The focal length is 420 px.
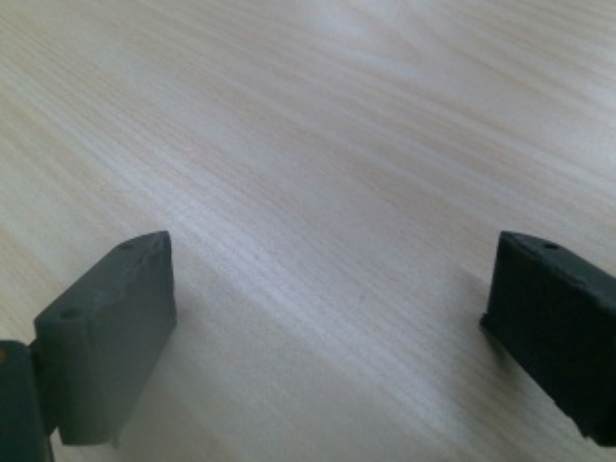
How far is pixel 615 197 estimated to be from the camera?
123 millimetres

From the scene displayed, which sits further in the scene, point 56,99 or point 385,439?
point 56,99

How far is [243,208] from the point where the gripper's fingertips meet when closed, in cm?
2.7

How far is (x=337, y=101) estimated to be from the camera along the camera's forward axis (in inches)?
5.47

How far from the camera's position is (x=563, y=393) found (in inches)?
2.73

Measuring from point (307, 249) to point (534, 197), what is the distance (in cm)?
6.8

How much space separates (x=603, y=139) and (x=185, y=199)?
0.428 feet

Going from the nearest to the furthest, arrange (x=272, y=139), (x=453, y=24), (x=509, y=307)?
(x=509, y=307), (x=272, y=139), (x=453, y=24)

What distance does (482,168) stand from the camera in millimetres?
127

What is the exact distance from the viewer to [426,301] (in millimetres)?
106

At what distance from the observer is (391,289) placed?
0.11 m

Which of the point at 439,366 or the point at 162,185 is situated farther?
the point at 162,185

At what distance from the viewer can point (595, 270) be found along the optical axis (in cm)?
6.9

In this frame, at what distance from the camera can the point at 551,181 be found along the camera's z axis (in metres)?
0.12

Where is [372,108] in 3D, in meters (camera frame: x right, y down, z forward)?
(0.021, -0.040, 0.138)

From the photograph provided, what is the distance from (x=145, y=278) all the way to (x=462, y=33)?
0.478 ft

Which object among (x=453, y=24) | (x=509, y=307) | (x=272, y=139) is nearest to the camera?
(x=509, y=307)

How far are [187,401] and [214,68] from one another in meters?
0.11

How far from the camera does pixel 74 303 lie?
2.33 inches

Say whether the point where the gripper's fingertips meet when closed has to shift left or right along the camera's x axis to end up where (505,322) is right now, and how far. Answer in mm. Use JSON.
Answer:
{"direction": "right", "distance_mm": 35}

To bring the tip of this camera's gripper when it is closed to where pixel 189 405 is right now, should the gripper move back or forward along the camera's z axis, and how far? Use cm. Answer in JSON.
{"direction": "back", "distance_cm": 2.0}

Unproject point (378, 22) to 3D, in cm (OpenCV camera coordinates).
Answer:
(2.7, -7.9, 15.9)

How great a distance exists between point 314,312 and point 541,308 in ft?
0.16

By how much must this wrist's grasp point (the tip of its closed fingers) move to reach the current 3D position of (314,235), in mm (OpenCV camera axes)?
(-4, -5, 2)

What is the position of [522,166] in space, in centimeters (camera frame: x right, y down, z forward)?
(6.5, -1.9, 12.8)

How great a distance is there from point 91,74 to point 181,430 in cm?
12.1

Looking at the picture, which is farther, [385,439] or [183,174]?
[183,174]
